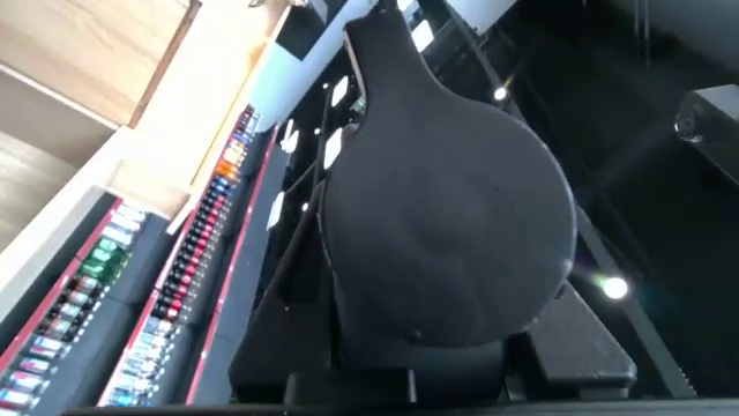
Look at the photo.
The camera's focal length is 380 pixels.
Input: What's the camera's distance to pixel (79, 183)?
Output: 55.8 centimetres
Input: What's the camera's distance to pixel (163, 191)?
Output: 84.1 centimetres
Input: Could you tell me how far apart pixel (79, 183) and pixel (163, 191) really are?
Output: 28.4 centimetres
